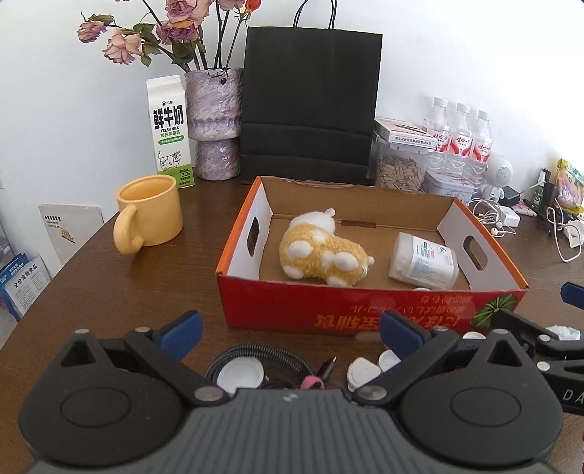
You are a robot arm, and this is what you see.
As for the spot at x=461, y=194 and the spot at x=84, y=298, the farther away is the spot at x=461, y=194.
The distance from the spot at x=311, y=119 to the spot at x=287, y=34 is eighteen centimetres.
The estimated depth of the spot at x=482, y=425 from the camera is four centimetres.
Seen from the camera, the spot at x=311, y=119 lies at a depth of forty-nine centimetres.
